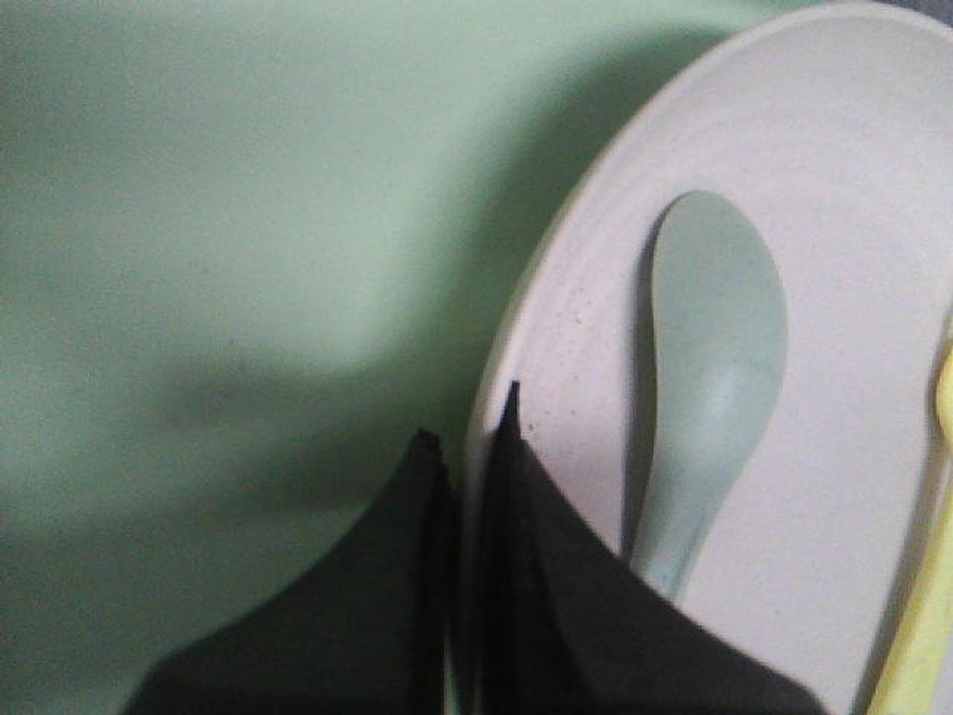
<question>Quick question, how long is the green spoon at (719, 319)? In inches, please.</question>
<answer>It's about 3.0 inches long.</answer>
